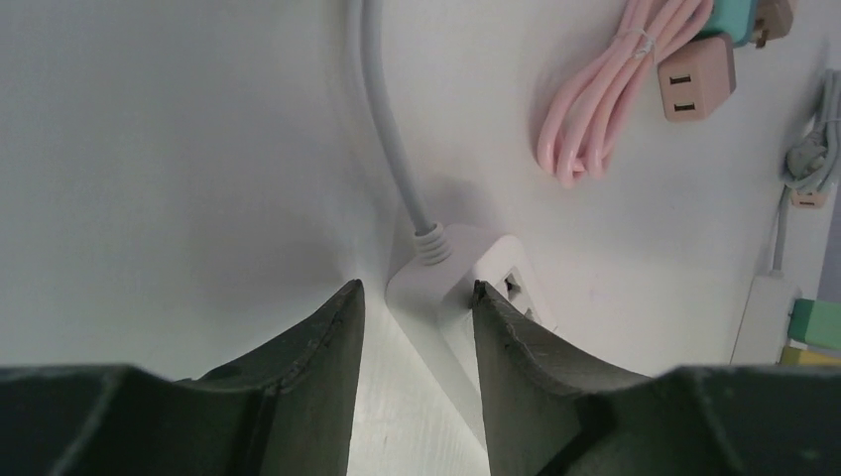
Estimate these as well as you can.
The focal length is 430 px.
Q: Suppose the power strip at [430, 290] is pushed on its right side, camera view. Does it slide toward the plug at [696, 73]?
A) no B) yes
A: A
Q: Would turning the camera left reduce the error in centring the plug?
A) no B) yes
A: A
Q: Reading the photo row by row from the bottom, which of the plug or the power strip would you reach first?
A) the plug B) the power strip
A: B
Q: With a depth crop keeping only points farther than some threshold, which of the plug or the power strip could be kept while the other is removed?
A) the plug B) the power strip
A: A
